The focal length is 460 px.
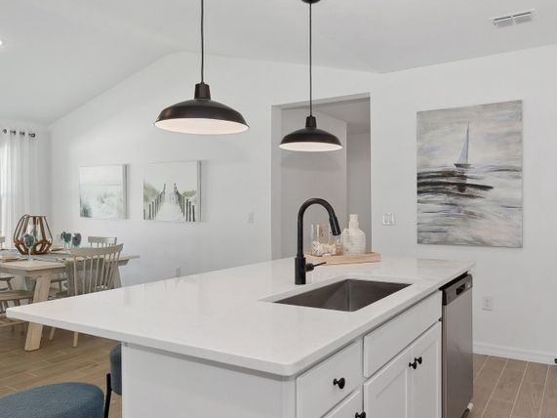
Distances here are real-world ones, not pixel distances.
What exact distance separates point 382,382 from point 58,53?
5.48 metres

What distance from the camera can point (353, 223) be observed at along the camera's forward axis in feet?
9.78

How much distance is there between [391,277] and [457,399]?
2.53 ft

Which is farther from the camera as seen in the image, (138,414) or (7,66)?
(7,66)

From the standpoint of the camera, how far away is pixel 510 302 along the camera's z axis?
3.56 metres

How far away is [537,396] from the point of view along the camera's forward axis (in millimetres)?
2815

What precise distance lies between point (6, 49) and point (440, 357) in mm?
5463

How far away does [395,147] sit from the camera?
4156 mm

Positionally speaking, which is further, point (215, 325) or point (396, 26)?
point (396, 26)

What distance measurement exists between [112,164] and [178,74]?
1.63 metres

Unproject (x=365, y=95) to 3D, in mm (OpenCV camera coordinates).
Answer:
(861, -1106, 4408)

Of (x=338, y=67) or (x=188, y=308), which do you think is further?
(x=338, y=67)

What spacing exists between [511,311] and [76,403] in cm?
323

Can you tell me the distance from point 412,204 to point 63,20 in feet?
13.0

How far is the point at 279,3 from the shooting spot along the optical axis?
3.14 metres

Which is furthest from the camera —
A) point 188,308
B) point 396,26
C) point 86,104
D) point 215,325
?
point 86,104

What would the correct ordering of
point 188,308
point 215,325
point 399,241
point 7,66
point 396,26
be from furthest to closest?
point 7,66, point 399,241, point 396,26, point 188,308, point 215,325

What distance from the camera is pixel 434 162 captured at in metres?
3.89

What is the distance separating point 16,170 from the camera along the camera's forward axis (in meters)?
7.16

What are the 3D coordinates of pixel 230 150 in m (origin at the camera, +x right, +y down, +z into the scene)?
(-0.52, -0.67, 5.46)

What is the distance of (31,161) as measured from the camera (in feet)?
24.2

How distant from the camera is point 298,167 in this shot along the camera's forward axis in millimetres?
5609

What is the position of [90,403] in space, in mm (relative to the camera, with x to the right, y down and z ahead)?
(-635, 671, 1671)
